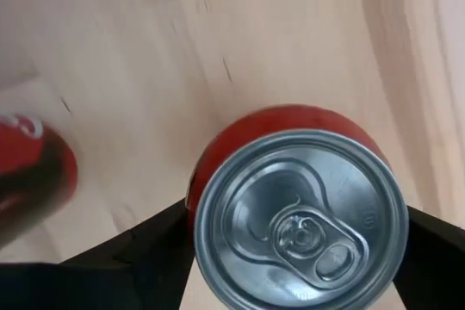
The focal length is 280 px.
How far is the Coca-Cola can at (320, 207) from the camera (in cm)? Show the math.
Physical size: about 6.0 cm
Edges: (187, 207), (406, 207)
Apparent size = 406 - 187 = 219 px
Depth = focal length * physical size / apparent size = 280 * 6.0 / 219 = 7.7 cm
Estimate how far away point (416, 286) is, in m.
0.079
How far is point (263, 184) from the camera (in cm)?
7.1
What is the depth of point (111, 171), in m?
0.178
